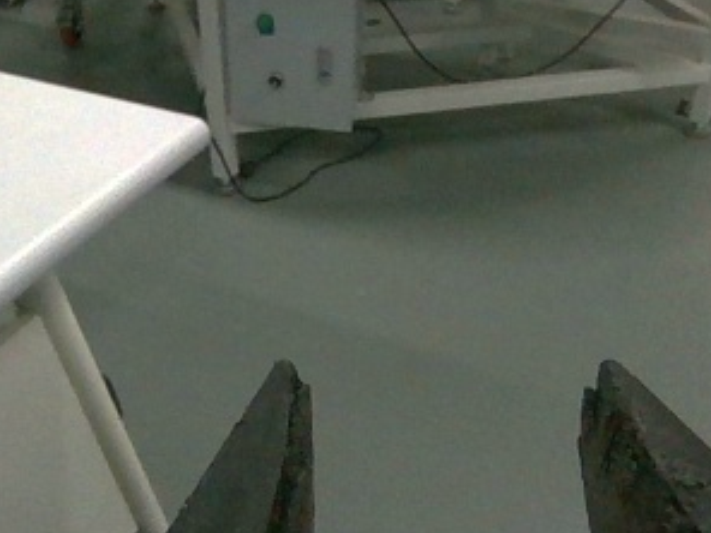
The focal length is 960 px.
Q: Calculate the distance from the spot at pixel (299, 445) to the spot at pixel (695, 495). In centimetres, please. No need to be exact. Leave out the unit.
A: 3
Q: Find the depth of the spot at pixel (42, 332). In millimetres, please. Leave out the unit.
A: 818
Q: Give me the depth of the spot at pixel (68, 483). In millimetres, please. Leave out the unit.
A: 855
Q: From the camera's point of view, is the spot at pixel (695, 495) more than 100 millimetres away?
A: no
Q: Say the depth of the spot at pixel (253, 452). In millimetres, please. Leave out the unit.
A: 84
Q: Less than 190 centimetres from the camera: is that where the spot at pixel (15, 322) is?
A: yes
